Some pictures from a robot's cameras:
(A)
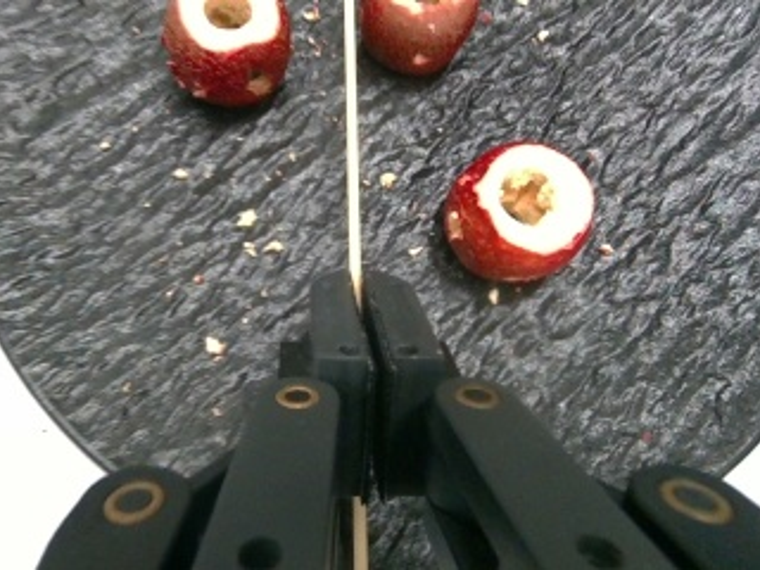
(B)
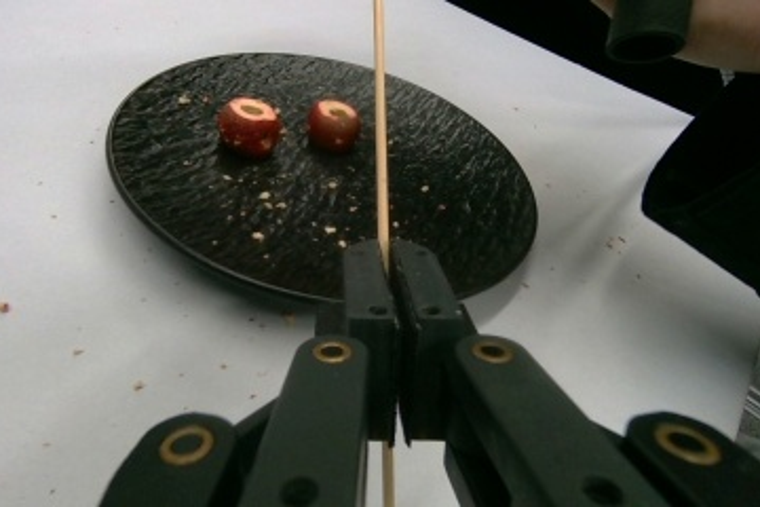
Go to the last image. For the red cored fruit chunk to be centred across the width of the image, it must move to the right.
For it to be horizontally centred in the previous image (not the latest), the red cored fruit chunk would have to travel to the left.
